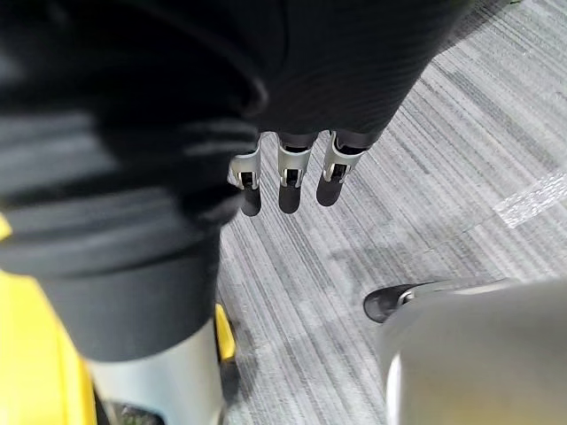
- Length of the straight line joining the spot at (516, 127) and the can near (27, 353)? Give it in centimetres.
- 84.3cm
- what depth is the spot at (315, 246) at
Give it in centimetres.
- 59.7cm
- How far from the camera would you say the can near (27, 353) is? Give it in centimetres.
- 23.1cm
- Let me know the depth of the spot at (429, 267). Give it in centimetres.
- 51.9cm
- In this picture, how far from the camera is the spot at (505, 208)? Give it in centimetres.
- 51.0cm
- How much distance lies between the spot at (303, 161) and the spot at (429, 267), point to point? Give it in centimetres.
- 49.0cm
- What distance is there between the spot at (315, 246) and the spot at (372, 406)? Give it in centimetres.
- 31.5cm
